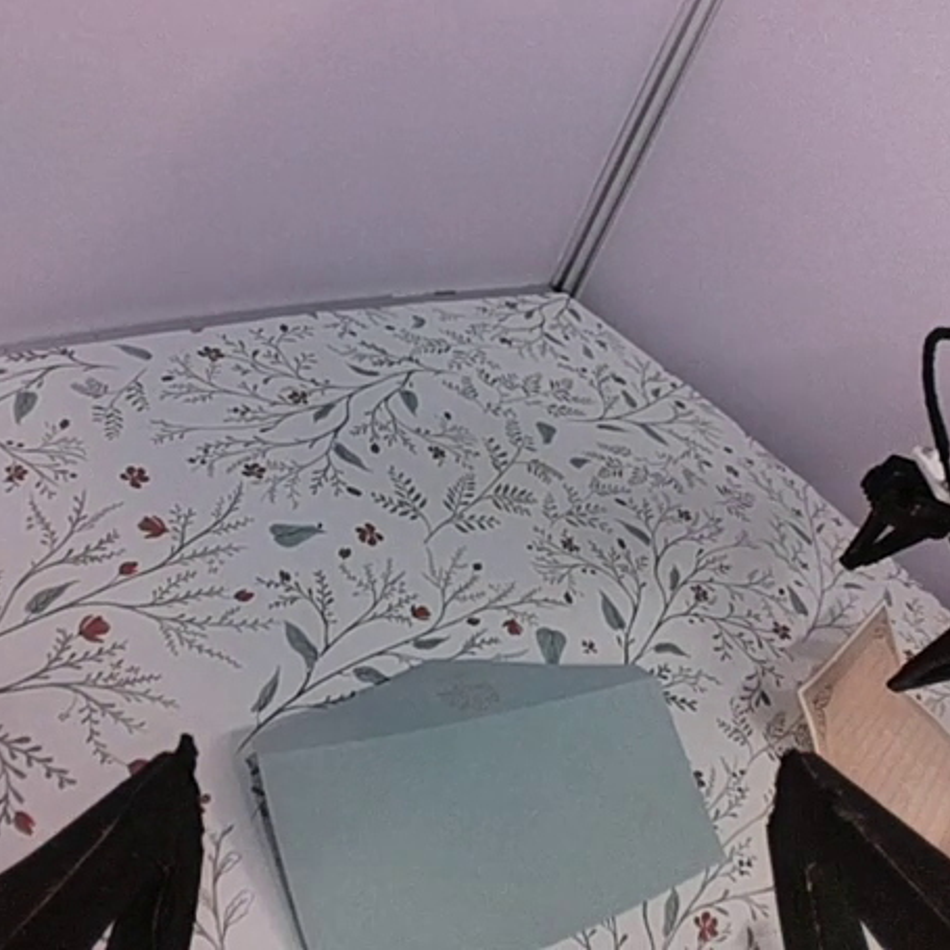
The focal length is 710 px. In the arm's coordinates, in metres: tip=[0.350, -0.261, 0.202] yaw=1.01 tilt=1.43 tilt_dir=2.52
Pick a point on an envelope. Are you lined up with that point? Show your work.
Envelope: at (483, 804)
Spot straight below the gripper: below the image
Error right in the image ≈ 0.077 m
Error up in the image ≈ 0.103 m
Image right, in the arm's axes = (cos(yaw), sin(yaw)) = (cos(1.01), sin(1.01)) = (0.532, 0.847)
Image up, in the arm's axes = (-sin(yaw), cos(yaw)) = (-0.847, 0.532)
Move = error right · image right + error up · image up = 0.077 · (0.532, 0.847) + 0.103 · (-0.847, 0.532) = (-0.046, 0.120) m
Goal = tip + move = (0.350, -0.261) + (-0.046, 0.120) = (0.304, -0.141) m
Distance to move = √((-0.046)² + 0.120²) = 0.129 m
Lined up (within 0.02 m)? 0.129 ≥ 0.02, so no
